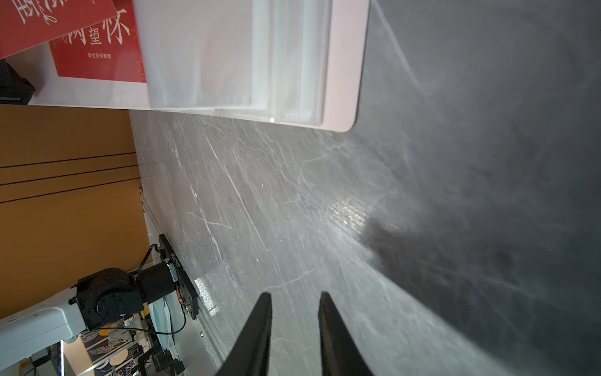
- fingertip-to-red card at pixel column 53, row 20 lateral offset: left: 23.0 cm
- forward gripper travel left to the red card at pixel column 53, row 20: 17.8 cm
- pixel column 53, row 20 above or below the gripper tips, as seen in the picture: above
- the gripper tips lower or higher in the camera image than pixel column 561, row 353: higher
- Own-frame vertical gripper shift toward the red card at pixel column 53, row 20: up
